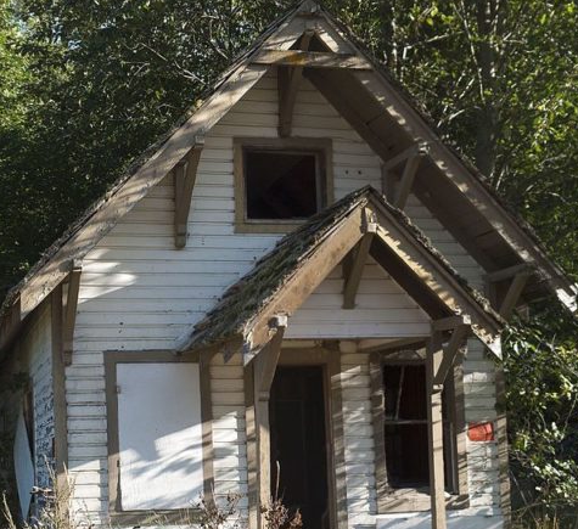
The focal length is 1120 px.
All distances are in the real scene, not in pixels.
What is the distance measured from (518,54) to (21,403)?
7807 millimetres

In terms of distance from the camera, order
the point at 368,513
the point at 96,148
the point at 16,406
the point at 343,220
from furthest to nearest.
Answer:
the point at 96,148
the point at 16,406
the point at 368,513
the point at 343,220

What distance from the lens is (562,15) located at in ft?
46.0

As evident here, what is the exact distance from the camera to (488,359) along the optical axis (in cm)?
1264

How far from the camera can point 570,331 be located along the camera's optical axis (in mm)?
14249

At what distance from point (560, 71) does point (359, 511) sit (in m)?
5.86

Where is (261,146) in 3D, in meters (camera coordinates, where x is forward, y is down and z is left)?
(12.43, -1.30, 0.31)

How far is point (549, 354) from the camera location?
41.9 feet

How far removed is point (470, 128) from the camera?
16.6m

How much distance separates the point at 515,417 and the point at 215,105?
17.5 ft

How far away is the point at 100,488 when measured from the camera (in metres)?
11.2

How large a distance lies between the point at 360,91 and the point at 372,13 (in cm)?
405

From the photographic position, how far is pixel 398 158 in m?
12.3

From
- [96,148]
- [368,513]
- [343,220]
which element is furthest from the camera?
[96,148]

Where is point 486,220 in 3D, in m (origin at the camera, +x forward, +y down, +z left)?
(11.96, -0.47, -2.10)

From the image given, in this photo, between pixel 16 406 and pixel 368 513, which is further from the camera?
pixel 16 406

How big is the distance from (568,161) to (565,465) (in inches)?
174

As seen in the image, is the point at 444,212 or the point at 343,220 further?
the point at 444,212

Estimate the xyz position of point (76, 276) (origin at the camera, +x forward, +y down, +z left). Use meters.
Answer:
(10.84, 0.12, 2.05)

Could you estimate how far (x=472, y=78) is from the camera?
14.9 m

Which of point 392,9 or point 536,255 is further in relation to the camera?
point 392,9

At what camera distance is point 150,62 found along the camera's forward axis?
56.4ft

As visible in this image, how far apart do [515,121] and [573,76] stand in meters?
0.97
